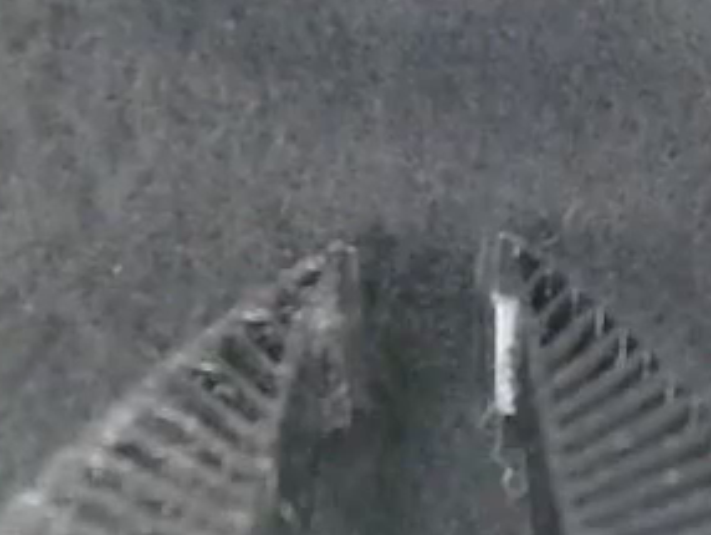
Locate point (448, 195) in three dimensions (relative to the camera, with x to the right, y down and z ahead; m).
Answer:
(0.011, -0.008, 0.133)

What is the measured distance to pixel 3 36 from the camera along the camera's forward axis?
130 millimetres

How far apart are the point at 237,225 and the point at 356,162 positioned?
0.016 m

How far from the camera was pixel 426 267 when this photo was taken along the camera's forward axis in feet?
0.440

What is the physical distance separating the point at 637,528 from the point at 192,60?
0.073m

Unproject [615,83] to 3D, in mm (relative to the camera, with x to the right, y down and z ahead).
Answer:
(31, -22, 133)

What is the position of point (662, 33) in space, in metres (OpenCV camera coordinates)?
(0.037, -0.028, 0.132)

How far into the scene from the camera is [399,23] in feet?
0.430

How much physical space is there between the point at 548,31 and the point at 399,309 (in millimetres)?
38

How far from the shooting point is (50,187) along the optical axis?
13.2 centimetres

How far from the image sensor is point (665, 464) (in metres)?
0.095

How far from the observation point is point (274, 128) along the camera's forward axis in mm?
132

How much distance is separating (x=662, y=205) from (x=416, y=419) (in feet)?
0.128

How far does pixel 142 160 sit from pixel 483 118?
0.131 ft

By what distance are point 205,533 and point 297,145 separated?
0.057 metres

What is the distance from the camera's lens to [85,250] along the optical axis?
0.435ft

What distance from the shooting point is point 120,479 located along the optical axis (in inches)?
3.57

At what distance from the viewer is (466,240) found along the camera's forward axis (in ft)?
0.439
